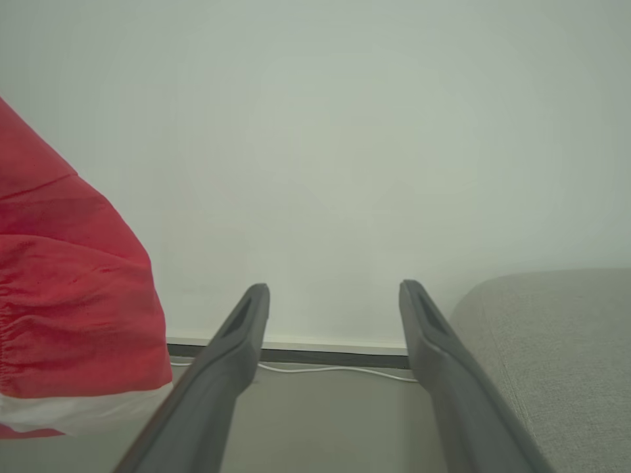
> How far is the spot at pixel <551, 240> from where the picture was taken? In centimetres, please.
55.2 cm.
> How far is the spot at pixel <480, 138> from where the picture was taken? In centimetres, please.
51.0 cm.
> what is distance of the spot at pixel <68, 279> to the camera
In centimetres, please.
18.5 cm.
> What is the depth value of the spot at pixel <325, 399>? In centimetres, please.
70.1 cm.
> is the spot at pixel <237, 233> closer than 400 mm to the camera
Nope.
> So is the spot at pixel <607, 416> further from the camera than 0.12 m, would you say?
Yep.
